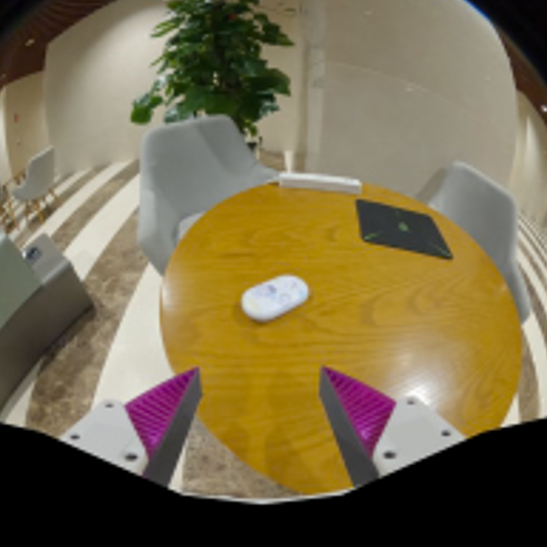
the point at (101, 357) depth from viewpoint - 101.9 centimetres
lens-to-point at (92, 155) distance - 313.0 centimetres
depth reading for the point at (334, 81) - 78.8 centimetres
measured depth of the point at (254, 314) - 33.9 centimetres
